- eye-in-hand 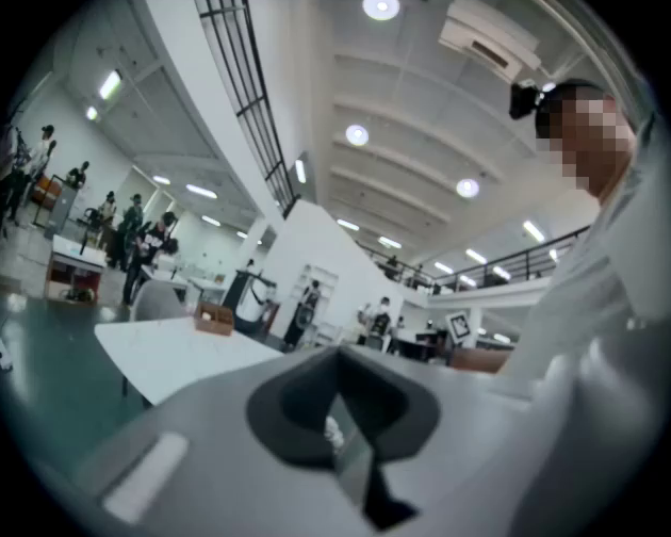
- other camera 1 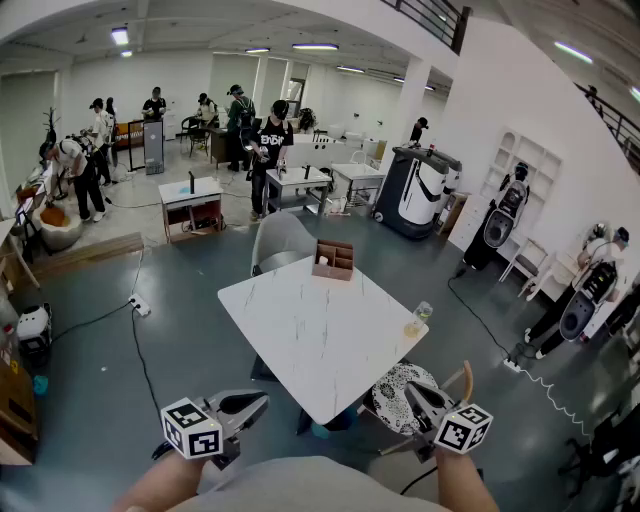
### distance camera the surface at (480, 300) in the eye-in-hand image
3.22 meters

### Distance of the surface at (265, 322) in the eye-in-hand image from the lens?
3.29 meters

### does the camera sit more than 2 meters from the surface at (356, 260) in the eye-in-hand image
yes

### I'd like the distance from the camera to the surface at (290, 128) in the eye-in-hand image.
2.96 meters

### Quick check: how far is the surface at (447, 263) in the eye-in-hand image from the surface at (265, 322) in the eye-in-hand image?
9.08 meters

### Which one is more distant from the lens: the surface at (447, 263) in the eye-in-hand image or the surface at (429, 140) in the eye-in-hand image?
the surface at (447, 263) in the eye-in-hand image

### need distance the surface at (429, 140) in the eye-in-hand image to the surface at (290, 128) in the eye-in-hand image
3.91 meters

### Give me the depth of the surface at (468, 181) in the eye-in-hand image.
2.98 meters

